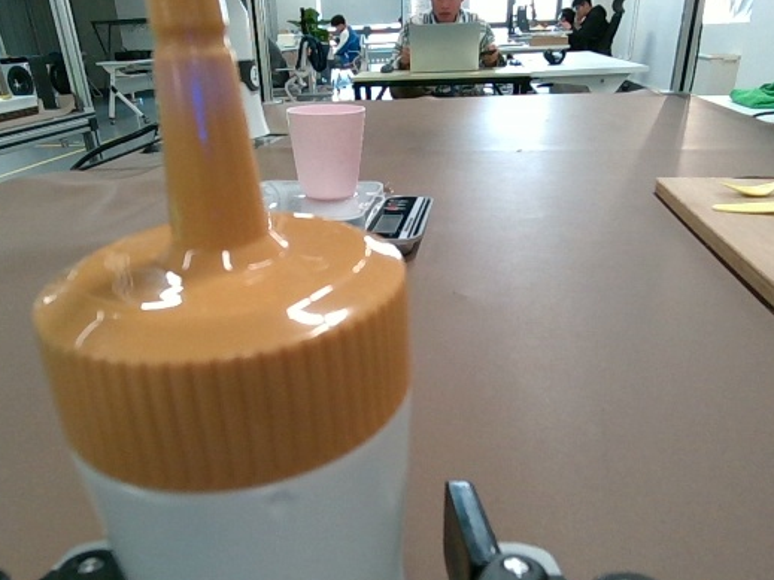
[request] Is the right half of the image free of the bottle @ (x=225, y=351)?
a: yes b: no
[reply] a
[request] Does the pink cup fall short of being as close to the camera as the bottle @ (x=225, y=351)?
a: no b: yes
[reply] b
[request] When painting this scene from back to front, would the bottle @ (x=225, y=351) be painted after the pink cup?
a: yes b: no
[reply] a
